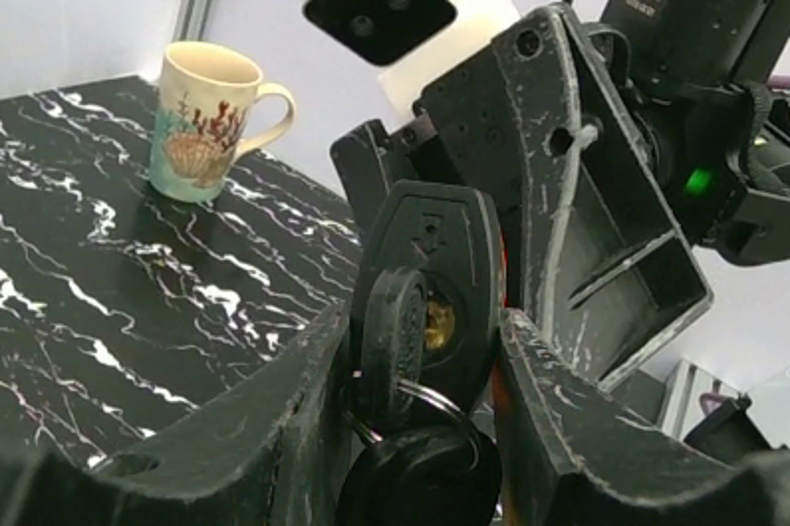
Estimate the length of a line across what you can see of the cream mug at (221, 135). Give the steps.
Physical size ≈ 14.6 cm
Endpoints: (215, 195), (232, 51)
Apparent size = √((232 − 215)² + (195 − 51)²) = 145 px
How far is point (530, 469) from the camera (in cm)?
7.8
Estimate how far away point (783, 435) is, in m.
0.502
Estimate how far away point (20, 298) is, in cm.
58.2
